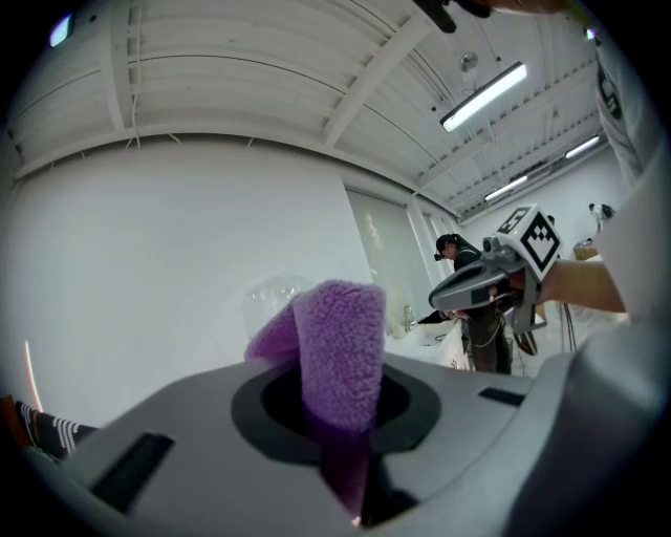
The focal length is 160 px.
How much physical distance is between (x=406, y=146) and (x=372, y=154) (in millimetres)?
486

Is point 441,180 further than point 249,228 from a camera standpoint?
Yes

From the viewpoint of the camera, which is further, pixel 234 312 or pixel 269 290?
pixel 234 312

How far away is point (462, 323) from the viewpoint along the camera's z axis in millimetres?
1080

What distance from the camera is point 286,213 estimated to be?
1103mm

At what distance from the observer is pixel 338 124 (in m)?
1.155

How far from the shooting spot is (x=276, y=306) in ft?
1.418

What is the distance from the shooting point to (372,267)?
160.4 centimetres

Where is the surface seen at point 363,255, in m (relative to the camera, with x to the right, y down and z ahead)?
(0.260, -0.118, 1.366)

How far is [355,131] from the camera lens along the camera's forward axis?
1.395 m

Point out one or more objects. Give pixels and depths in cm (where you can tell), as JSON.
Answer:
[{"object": "fluffy cloth", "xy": [338, 351]}, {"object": "bottle", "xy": [264, 301], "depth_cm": 44.4}]

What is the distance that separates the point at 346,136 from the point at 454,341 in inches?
85.43

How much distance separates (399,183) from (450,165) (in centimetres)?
90.7

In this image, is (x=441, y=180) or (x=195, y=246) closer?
(x=195, y=246)

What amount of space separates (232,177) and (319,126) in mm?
1047

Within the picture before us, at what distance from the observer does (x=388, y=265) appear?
1755mm

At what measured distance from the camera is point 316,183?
1365 mm

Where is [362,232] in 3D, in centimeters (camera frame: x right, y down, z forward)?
(31.7, -40.4, 170.7)
